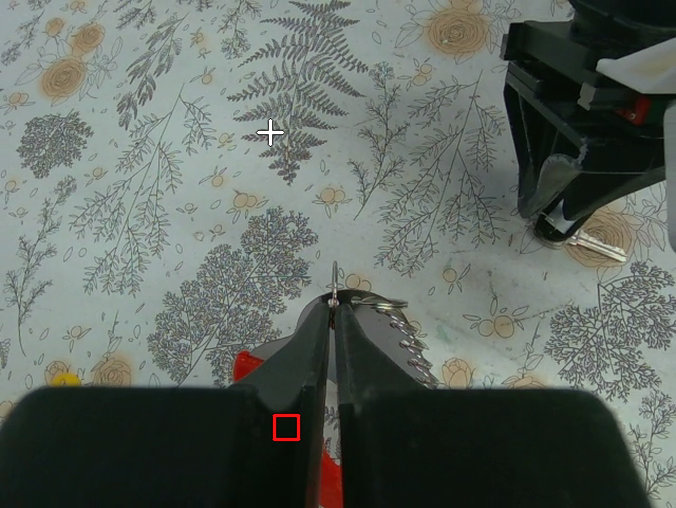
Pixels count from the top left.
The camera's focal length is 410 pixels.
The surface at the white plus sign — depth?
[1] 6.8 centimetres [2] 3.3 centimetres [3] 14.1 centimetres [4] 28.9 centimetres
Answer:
[4] 28.9 centimetres
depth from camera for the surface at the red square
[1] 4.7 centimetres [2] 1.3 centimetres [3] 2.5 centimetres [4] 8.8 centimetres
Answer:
[1] 4.7 centimetres
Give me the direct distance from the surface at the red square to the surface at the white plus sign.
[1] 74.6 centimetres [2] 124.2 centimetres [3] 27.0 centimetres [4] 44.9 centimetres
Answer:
[3] 27.0 centimetres
